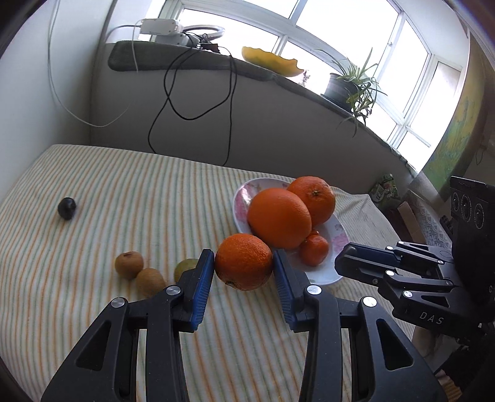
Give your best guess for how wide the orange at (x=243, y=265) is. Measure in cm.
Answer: 3.6 centimetres.
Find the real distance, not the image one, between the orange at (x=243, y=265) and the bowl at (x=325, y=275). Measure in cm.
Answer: 13.8 centimetres.
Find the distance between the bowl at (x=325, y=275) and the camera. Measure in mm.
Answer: 194 millimetres.
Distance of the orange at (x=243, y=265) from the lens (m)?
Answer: 0.104 metres.
